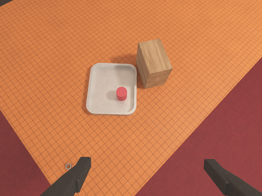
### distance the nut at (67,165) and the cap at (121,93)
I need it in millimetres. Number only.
163

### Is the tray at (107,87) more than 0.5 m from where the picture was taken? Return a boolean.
False

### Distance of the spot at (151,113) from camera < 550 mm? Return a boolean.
True

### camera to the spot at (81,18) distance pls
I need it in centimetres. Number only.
40

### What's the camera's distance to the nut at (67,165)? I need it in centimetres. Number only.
28

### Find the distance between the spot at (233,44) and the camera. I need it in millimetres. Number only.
389

